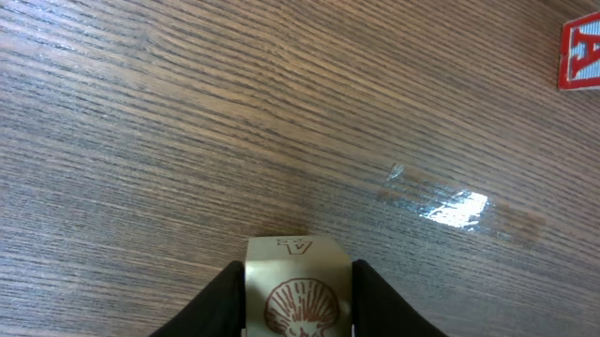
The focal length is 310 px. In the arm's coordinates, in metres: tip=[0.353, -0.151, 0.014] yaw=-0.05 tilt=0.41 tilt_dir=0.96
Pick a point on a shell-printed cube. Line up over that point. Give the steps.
Shell-printed cube: at (292, 271)
Spot straight below the gripper: (298, 276)
Offset right in the image ≈ -0.004 m
Offset up in the image ≈ 0.007 m
Image right, in the arm's axes = (cos(yaw), sin(yaw)) = (cos(-0.05), sin(-0.05)) = (0.999, -0.050)
Image up, in the arm's axes = (-sin(yaw), cos(yaw)) = (0.050, 0.999)
Move = offset right · image right + offset up · image up = -0.004 · (0.999, -0.050) + 0.007 · (0.050, 0.999) = (-0.004, 0.007) m
New position = tip + move = (0.353, -0.151) + (-0.004, 0.007) = (0.349, -0.144) m
Length of the move = √((-0.004)² + 0.007²) = 0.008 m
Already lined up (within 0.02 m)? 0.008 < 0.02, so yes
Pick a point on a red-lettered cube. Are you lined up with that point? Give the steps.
Red-lettered cube: at (580, 51)
Spot straight below the gripper: (298, 276)
Offset right in the image ≈ 0.126 m
Offset up in the image ≈ 0.081 m
Image right, in the arm's axes = (cos(yaw), sin(yaw)) = (cos(-0.05), sin(-0.05)) = (0.999, -0.050)
Image up, in the arm's axes = (-sin(yaw), cos(yaw)) = (0.050, 0.999)
Move = offset right · image right + offset up · image up = 0.126 · (0.999, -0.050) + 0.081 · (0.050, 0.999) = (0.130, 0.075) m
New position = tip + move = (0.353, -0.151) + (0.130, 0.075) = (0.483, -0.076) m
Length of the move = √(0.130² + 0.075²) = 0.150 m
Lined up (within 0.02 m)? 0.150 ≥ 0.02, so no
